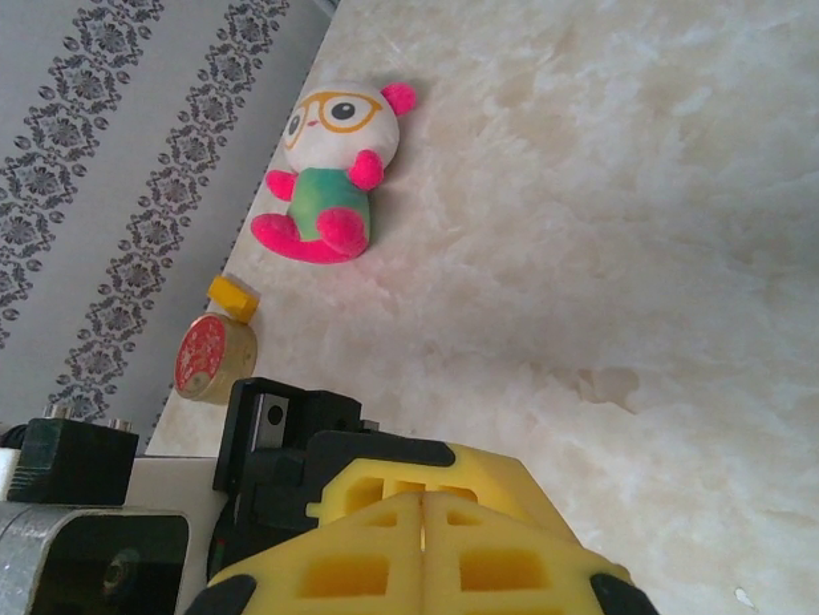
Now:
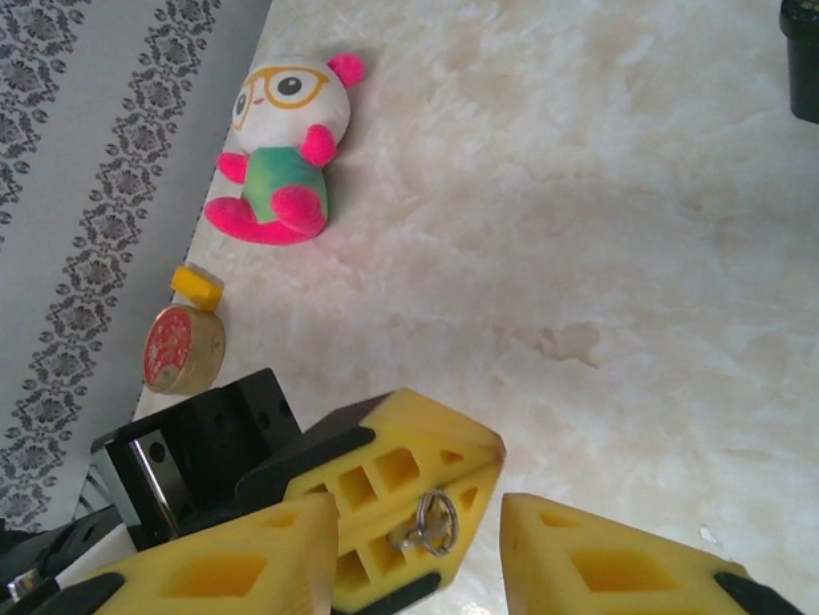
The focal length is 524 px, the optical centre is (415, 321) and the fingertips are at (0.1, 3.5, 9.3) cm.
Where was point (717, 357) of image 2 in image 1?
[761, 414]
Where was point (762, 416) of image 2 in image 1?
[807, 479]
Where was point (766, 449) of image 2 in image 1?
[810, 514]
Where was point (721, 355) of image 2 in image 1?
[766, 412]
